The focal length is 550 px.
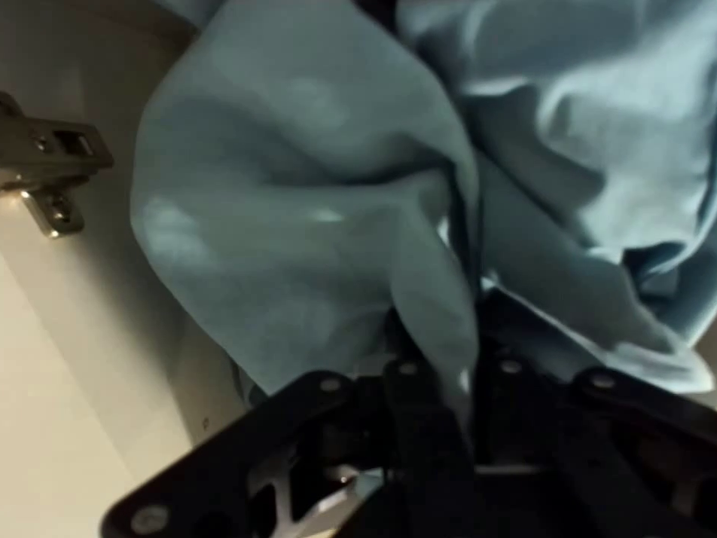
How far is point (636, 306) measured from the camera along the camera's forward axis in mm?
152

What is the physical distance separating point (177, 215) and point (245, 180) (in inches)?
0.86

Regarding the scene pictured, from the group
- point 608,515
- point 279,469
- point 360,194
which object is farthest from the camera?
point 360,194

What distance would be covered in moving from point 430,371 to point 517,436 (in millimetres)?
26

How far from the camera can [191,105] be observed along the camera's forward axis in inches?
6.07

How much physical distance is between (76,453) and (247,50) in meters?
0.116

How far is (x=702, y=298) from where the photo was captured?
0.160 metres

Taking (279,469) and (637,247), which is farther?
(637,247)

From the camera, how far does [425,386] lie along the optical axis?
0.384ft

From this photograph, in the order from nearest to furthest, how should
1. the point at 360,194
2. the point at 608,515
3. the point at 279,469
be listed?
the point at 608,515, the point at 279,469, the point at 360,194

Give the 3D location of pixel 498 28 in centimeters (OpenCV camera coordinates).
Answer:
(3.6, -6.3, 14.6)

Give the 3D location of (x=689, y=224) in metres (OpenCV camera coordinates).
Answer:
(0.087, -0.012, 0.150)

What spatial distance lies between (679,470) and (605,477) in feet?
0.110

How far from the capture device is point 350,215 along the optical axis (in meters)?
0.142

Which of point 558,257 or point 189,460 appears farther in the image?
point 558,257

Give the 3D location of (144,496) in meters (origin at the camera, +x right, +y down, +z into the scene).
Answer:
(-0.034, 0.036, 0.085)

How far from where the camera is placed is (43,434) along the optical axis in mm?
132

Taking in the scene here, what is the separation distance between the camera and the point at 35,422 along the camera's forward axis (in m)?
0.131

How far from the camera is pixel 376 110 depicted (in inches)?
5.71

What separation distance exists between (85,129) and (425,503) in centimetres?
16.4

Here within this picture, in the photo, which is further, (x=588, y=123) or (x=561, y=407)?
(x=588, y=123)

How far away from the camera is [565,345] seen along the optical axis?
155mm

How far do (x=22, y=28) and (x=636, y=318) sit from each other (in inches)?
8.58
